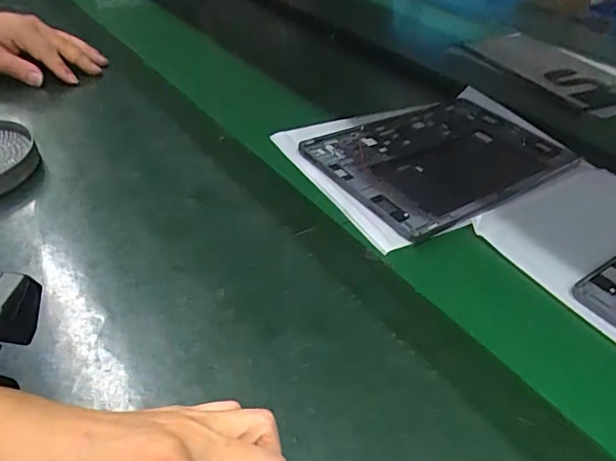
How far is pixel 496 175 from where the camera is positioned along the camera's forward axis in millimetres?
468

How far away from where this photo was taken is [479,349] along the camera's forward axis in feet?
1.00

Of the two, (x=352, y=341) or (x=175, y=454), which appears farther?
(x=352, y=341)

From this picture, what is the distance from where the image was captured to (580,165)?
1.665ft

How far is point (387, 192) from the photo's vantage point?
1.436 feet

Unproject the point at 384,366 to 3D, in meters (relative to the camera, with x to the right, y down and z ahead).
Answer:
(0.047, 0.083, 0.296)

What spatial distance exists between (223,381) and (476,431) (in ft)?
0.47

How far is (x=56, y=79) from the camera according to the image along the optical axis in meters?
0.57

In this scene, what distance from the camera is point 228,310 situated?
1.050ft

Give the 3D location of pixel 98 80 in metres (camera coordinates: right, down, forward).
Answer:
(-0.244, -0.174, 0.563)

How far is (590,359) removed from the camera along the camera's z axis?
319mm

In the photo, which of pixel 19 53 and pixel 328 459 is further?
pixel 19 53

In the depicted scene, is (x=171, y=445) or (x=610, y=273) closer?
(x=171, y=445)

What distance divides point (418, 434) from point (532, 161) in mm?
340

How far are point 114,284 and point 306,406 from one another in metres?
0.16

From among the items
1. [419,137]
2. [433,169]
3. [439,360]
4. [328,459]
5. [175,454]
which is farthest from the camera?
[419,137]

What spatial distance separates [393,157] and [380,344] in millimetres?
238

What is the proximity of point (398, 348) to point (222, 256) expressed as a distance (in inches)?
5.76

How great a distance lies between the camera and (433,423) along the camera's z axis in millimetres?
268

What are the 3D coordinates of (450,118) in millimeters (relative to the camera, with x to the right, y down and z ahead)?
(170, -134, 580)

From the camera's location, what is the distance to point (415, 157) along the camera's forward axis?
49.5cm

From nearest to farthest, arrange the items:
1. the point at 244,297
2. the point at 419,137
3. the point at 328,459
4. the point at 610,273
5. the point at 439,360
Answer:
the point at 328,459, the point at 439,360, the point at 244,297, the point at 610,273, the point at 419,137

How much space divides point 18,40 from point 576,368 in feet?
2.10
